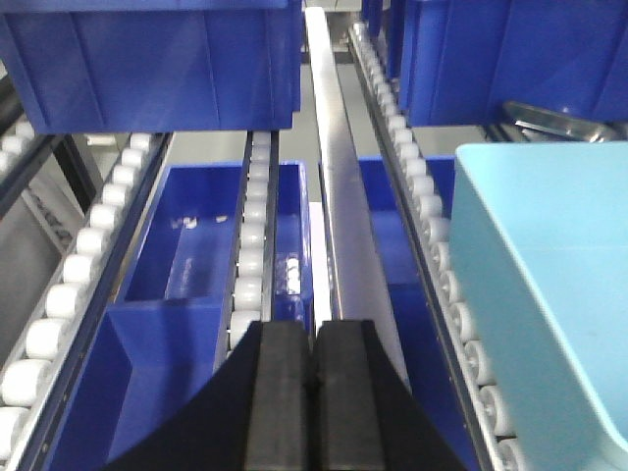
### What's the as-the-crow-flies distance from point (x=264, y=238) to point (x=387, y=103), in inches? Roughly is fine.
11 in

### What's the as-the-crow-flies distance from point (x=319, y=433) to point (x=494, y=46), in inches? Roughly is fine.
22 in

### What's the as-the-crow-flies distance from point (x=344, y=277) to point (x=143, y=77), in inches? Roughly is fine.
14 in

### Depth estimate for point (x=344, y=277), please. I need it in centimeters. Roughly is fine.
36 cm

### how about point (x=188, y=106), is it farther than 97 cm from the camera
No

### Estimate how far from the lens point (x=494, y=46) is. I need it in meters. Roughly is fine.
0.54 m

